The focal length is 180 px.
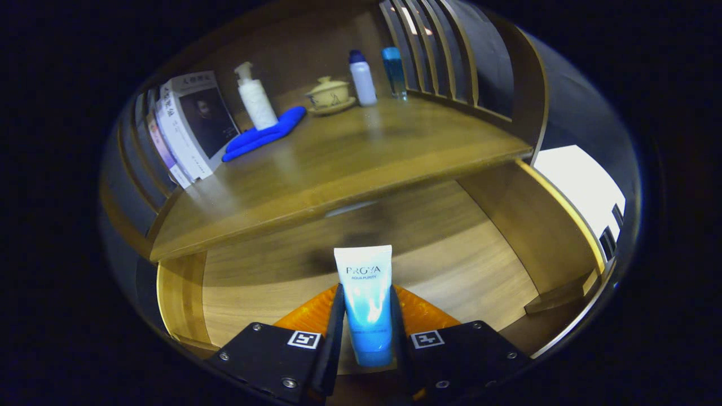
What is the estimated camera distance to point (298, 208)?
0.373 ft

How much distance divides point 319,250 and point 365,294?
0.126 metres

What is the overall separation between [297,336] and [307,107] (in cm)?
44.4

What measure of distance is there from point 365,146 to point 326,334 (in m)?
0.162

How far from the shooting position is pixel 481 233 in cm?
19.4

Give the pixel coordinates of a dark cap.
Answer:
[356, 56]

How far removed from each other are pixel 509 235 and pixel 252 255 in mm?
357

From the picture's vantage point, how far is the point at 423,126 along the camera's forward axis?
17.0 centimetres

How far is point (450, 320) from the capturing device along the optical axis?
0.243ft

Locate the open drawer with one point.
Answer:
(451, 264)

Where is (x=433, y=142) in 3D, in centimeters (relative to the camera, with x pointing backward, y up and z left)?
(-14.1, 6.6, -5.7)

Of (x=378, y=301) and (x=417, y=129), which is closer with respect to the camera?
(x=378, y=301)

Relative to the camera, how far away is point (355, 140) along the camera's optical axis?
0.561 ft

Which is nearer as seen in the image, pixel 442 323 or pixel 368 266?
pixel 442 323

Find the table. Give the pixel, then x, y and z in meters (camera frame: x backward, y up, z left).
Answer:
(350, 163), at (-0.140, 0.042, 0.013)

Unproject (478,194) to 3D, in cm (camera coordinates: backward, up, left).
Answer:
(-21.5, 2.4, -15.0)

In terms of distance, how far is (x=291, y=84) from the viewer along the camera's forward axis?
283 millimetres

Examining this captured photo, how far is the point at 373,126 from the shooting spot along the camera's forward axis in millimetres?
193

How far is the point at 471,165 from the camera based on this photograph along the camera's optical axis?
0.113 meters

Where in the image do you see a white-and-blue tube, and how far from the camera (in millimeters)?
(365, 299), 115 millimeters

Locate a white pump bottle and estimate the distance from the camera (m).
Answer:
(256, 102), 0.223 m

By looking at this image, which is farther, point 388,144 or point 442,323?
point 388,144

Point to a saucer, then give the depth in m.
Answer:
(335, 110), 0.261 m
